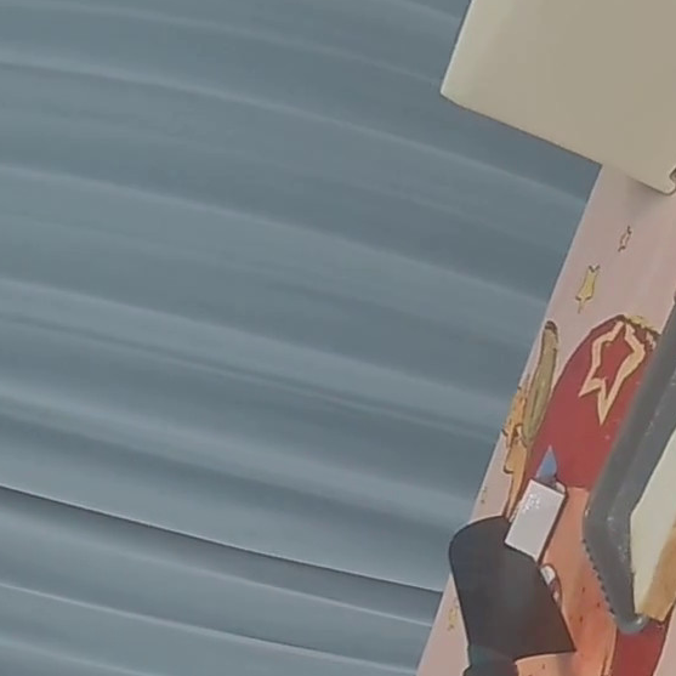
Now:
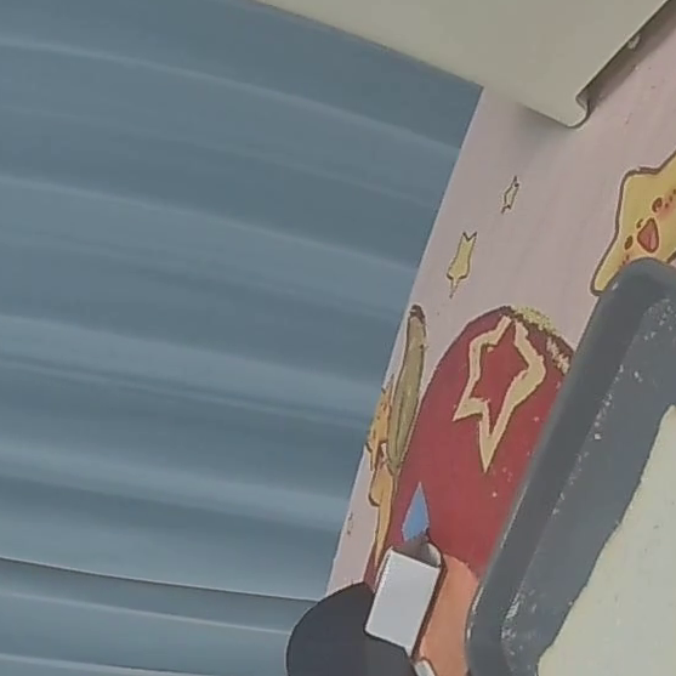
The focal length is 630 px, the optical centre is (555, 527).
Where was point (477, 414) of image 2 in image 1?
[597, 389]
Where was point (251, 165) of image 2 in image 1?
[403, 205]
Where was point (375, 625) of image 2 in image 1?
[512, 540]
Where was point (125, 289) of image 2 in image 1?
[290, 303]
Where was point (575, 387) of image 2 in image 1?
[659, 357]
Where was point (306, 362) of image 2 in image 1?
[439, 375]
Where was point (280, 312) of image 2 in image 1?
[421, 331]
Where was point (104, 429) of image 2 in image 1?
[259, 421]
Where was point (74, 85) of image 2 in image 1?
[255, 129]
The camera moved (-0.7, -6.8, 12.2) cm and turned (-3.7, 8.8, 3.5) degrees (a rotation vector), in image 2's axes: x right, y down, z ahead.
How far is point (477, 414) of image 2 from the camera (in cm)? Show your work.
Same point in image 1: (597, 389)
Lens distortion: small
With the camera's turn undone = (597, 389) rotated by (3.7, -8.8, -3.5) degrees = (490, 346)
Disparity in y = 346 - 414 = -68 px
Pixels from centre = 346 - 527 = -181 px
Depth = (focal length · move down - pixels from centre · move ahead) / disparity = (630 · (-6.8) - (-181) · 12.2) / (-68) = (-4284 - (-2208.2)) / (-68) = -2075.8 / (-68) = 30.5 cm
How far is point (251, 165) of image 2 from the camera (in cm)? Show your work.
Same point in image 1: (403, 205)
Lens distortion: too large to triangulate
Depth ≈ 72.5 cm
